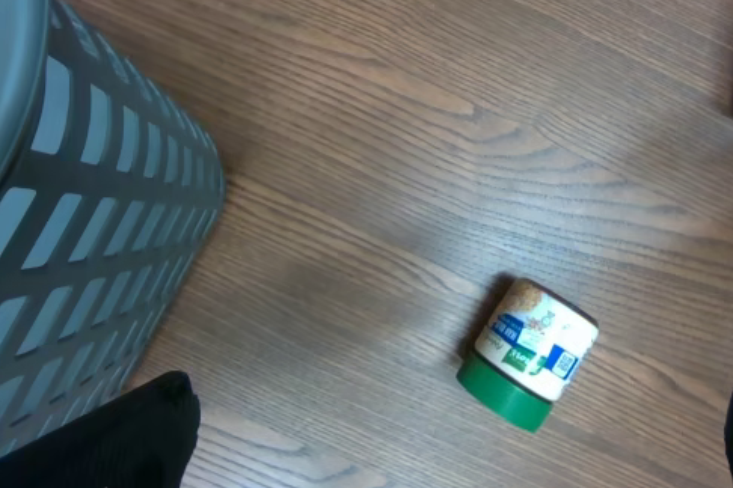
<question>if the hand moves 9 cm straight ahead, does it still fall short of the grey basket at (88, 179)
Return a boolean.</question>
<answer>false</answer>
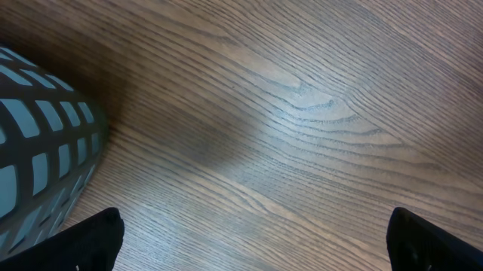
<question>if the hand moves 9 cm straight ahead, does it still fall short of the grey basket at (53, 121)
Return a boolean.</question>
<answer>false</answer>
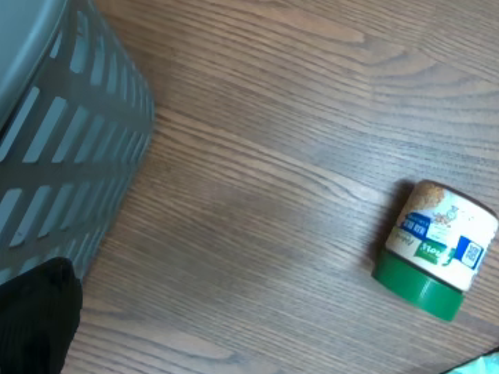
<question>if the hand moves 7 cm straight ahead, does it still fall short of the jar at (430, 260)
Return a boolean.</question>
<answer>true</answer>
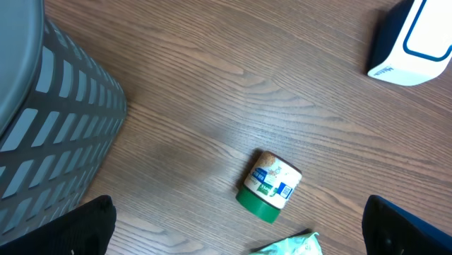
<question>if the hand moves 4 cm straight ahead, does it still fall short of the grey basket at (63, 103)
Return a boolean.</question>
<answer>true</answer>
